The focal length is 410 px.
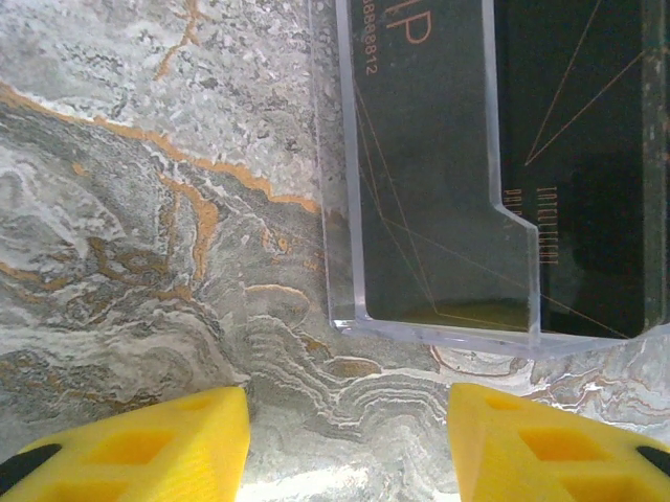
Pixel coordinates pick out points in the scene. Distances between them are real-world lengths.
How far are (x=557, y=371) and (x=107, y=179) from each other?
0.154 m

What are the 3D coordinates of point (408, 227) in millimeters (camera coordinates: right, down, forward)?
(16, -6, 94)

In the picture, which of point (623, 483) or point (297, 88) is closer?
point (623, 483)

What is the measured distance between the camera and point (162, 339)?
86mm

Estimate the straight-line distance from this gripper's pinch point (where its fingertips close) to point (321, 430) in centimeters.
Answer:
1.6

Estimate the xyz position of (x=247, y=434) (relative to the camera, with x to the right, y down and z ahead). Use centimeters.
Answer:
(-2.1, 4.2, 9.5)

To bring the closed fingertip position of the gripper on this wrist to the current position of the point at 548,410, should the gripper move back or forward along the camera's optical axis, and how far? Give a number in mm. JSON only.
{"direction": "back", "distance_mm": 18}

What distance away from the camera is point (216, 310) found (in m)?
0.091

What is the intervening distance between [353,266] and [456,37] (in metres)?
0.057

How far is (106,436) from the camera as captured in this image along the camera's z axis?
0.219ft

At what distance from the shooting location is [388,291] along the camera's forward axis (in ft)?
0.331

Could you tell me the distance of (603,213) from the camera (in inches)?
2.92

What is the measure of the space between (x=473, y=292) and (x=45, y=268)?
0.275 ft

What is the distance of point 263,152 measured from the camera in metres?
0.095

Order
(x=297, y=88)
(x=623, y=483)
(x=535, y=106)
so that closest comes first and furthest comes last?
(x=623, y=483)
(x=535, y=106)
(x=297, y=88)

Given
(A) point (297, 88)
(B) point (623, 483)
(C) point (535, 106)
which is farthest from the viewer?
(A) point (297, 88)

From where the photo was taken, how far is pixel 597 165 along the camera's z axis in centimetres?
7.4

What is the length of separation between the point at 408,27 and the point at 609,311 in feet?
0.231

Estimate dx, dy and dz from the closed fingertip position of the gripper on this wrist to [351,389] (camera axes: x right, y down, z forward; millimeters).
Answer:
(2, 1, 15)

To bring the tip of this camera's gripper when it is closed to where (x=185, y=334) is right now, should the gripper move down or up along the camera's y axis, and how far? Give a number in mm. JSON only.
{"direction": "up", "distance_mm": 17}

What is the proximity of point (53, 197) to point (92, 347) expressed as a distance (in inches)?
1.17

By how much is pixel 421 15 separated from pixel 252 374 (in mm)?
88

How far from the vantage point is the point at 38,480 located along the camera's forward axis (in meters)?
0.055

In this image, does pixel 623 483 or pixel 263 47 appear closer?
pixel 623 483

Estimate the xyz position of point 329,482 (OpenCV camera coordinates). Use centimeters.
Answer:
(-0.3, 6.0, 10.6)

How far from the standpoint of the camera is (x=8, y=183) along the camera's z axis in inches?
2.87

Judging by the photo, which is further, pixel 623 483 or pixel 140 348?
pixel 140 348
